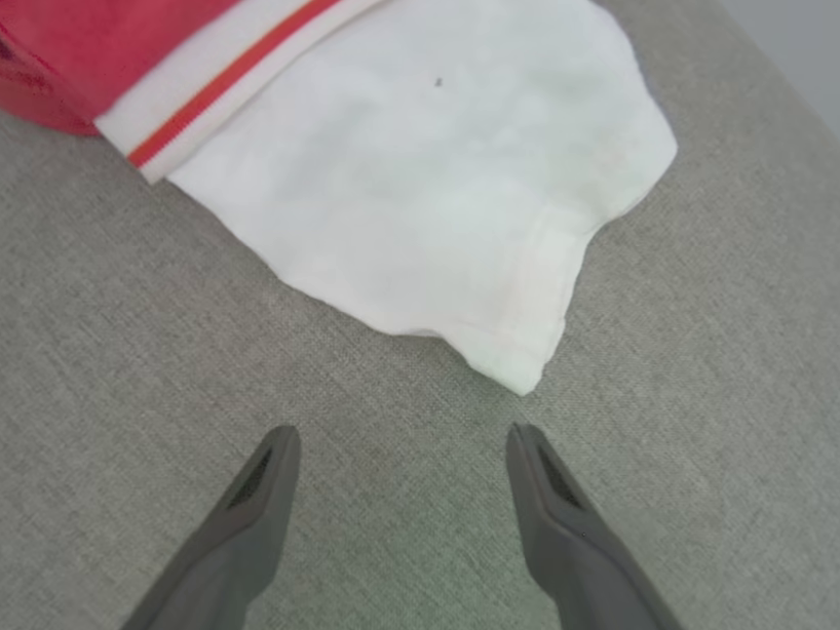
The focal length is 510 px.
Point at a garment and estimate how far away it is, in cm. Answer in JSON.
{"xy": [431, 159], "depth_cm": 13.7}
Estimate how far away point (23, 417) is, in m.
0.13
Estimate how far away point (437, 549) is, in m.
0.15
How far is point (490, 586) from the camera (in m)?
0.15
